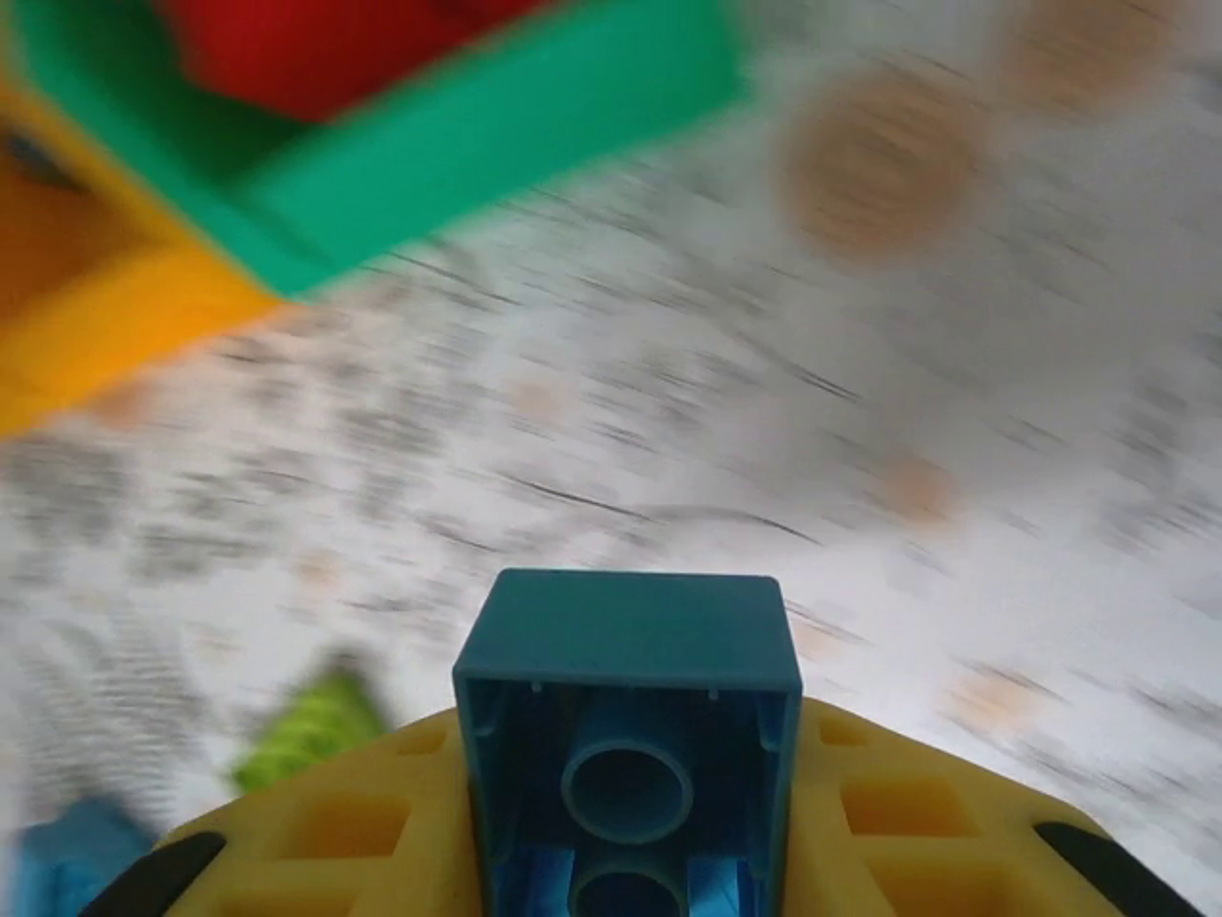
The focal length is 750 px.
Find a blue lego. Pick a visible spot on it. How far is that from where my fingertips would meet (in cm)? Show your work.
Where the fingertips would meet: pixel (626, 742), depth ≈ 9.3 cm
Blue lego: pixel (631, 702), depth ≈ 7.4 cm
Ahead = object depth − fingertip depth = 7.4 − 9.3 = -1.9 cm
Right of the fingertips ≈ 0.0 cm
Down from the fingertips ≈ -1.1 cm
Straight-line distance = √(ahead² + right² + down²) = √((-1.9)² + 0.0² + (-1.1)²) = 2.2 cm
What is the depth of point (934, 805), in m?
0.071
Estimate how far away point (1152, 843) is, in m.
0.145
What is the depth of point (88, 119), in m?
0.139
